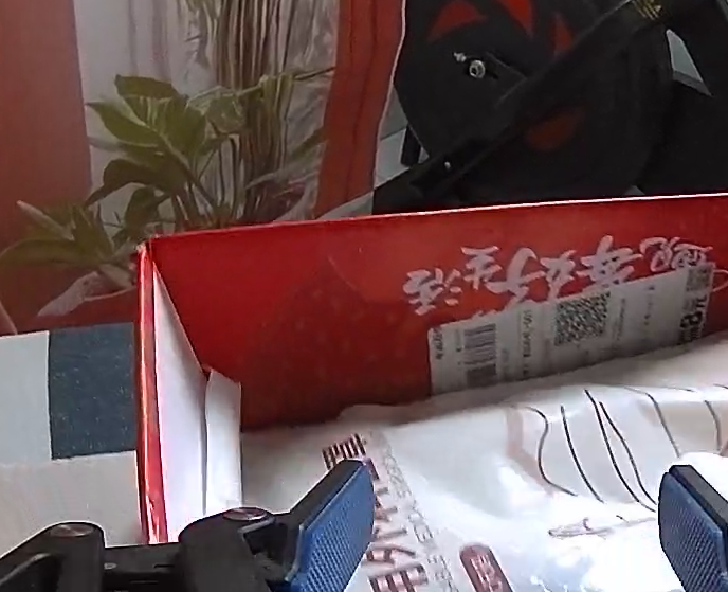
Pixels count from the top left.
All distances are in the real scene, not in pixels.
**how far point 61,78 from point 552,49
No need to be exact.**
About 66 centimeters, straight-line.

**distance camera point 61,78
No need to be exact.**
Roughly 61 centimeters from the viewpoint.

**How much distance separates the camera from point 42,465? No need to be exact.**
34 centimeters or so.

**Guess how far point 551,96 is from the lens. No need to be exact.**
102 centimeters.

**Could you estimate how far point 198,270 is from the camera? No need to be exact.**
27 centimeters or so.

